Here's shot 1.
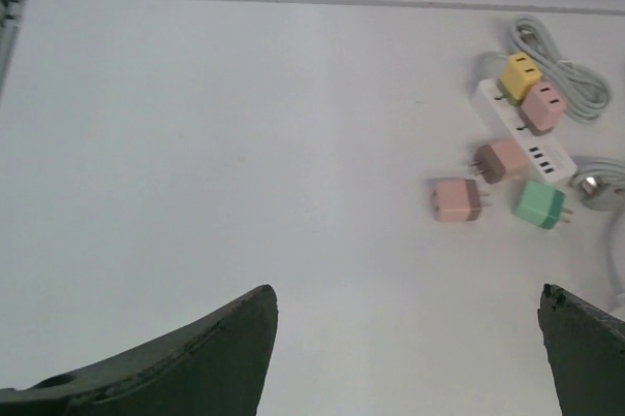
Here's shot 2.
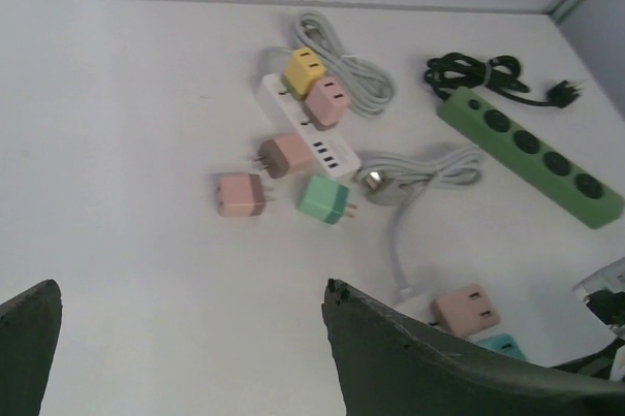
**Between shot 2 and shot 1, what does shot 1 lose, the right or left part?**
right

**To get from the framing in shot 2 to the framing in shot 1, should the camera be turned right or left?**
left

